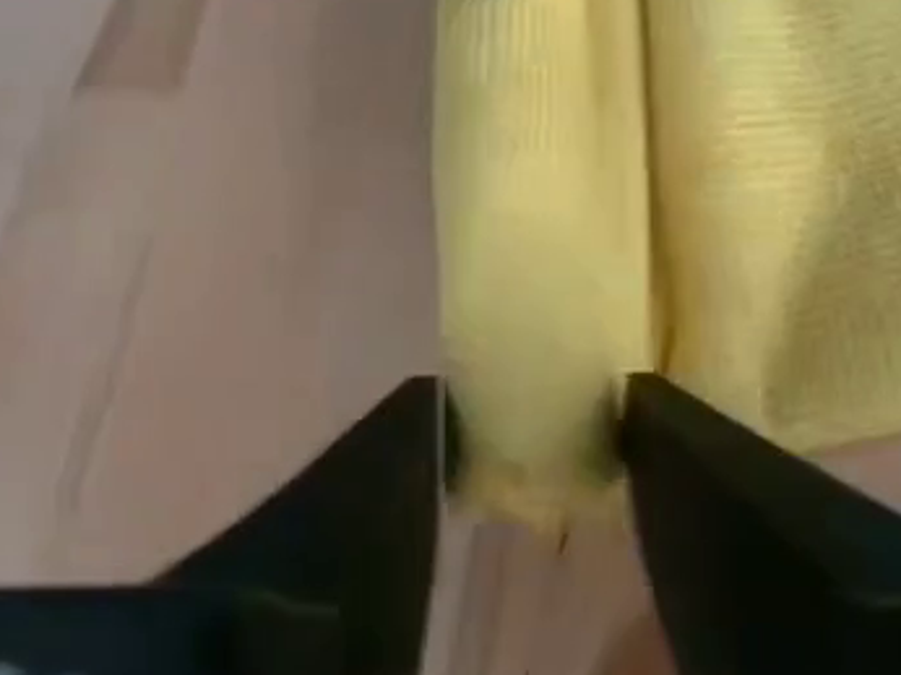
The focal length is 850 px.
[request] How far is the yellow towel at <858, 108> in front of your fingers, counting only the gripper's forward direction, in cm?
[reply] About 2.5 cm.
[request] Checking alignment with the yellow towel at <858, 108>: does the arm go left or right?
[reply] Right.
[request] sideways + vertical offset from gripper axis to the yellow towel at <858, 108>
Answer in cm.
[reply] Right by 4.6 cm, then up by 3.5 cm.
